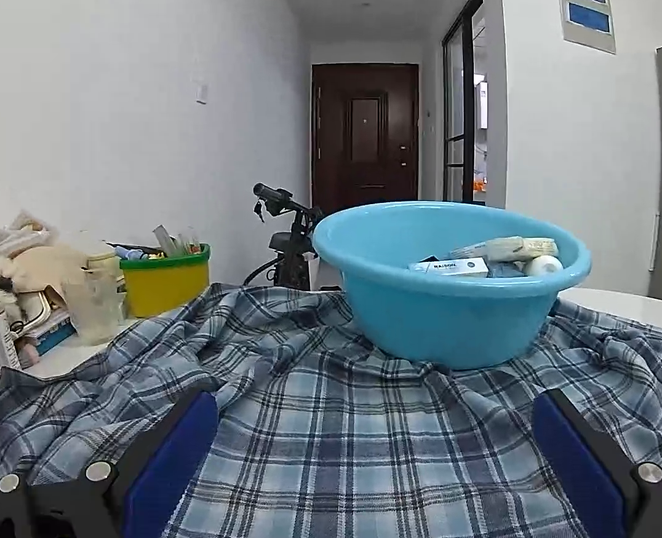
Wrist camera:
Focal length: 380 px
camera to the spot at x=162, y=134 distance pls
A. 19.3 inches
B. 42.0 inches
B
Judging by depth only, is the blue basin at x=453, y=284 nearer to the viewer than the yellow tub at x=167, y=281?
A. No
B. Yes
B
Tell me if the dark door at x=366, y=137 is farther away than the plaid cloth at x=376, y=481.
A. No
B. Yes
B
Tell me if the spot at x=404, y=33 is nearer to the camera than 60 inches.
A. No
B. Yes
A
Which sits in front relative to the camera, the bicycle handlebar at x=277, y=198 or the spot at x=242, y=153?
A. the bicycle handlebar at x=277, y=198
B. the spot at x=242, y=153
A
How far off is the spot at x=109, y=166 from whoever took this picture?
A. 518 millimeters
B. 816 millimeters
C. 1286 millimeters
B
